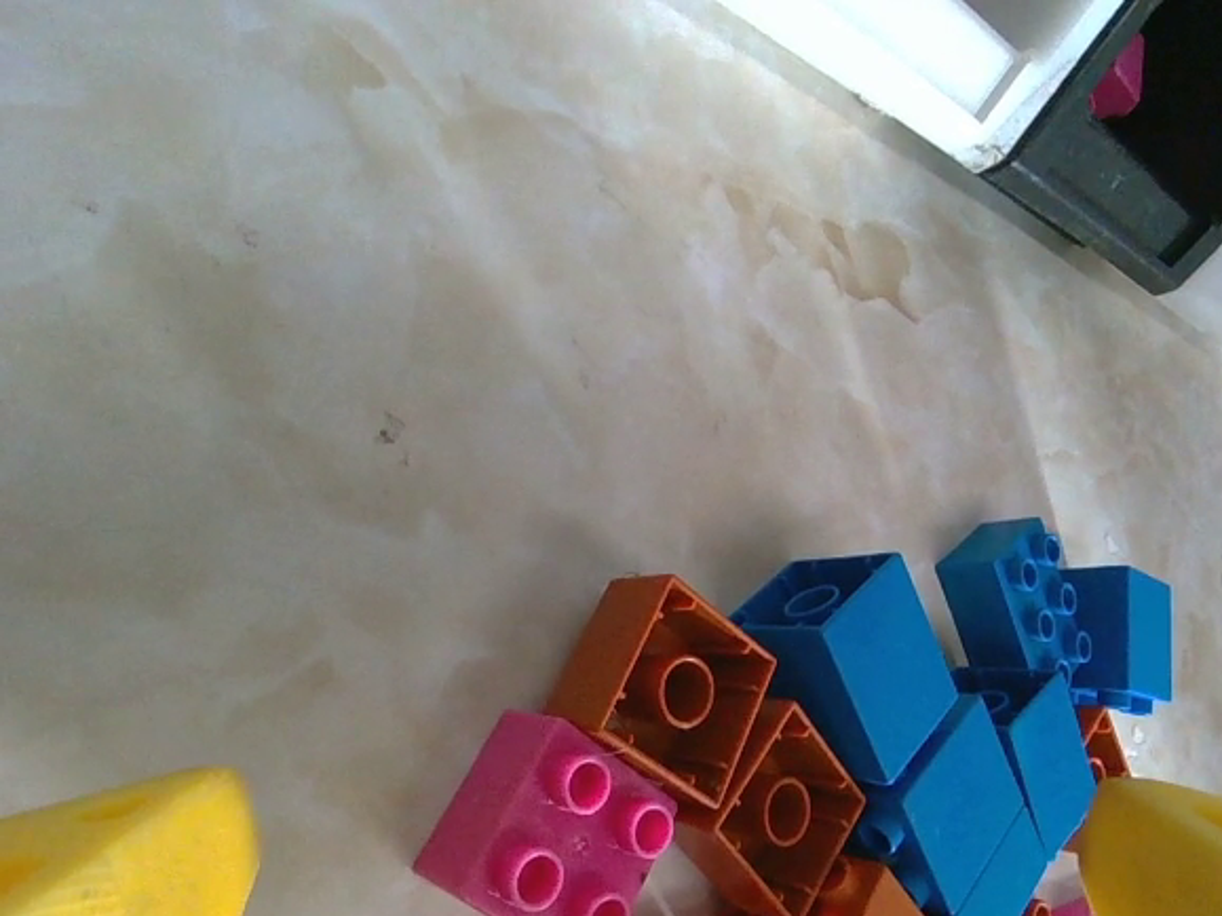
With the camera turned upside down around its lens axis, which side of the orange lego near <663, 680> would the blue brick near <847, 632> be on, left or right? left
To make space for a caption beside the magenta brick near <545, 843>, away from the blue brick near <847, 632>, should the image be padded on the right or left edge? left
